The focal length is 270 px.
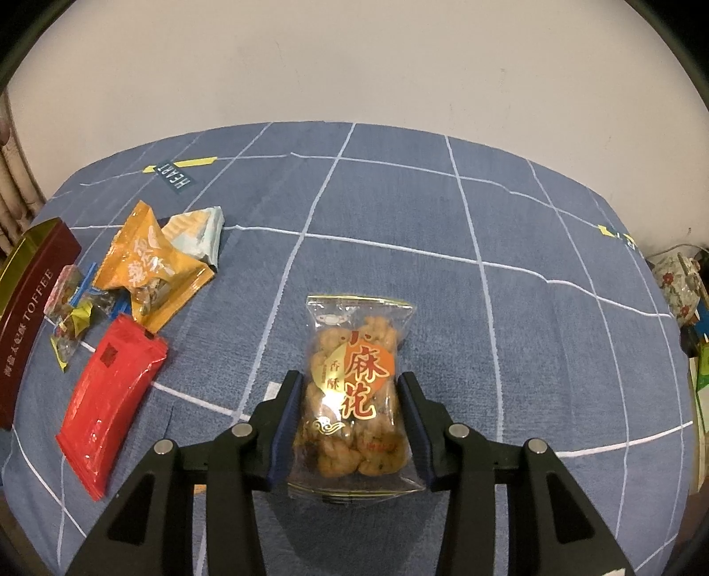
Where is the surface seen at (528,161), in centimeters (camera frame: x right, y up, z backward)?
(25.8, 20.9, -28.9)

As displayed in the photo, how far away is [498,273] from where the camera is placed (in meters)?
0.169

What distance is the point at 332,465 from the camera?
3.50 inches

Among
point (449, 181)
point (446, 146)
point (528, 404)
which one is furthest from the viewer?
point (446, 146)

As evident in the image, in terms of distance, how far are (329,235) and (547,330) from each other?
16.2cm

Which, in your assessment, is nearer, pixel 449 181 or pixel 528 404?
pixel 528 404

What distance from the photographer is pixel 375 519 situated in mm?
91

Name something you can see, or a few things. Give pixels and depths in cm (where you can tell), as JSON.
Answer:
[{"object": "table", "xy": [443, 248], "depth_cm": 18.0}, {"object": "pale packet", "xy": [194, 237], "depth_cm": 16.2}, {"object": "red sachet", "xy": [111, 398]}, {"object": "orange pouch", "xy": [147, 265], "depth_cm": 13.1}]

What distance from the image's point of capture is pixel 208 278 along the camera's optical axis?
0.519 feet

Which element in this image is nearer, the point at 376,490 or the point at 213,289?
the point at 376,490

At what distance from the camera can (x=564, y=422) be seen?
0.109 m

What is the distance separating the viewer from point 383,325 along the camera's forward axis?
0.128 metres

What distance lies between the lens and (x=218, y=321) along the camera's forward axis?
145 millimetres

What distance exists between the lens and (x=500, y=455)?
6.4 centimetres

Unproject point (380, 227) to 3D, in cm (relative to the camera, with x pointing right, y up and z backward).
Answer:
(2.2, 5.7, -19.0)

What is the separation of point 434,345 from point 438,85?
1.094 ft
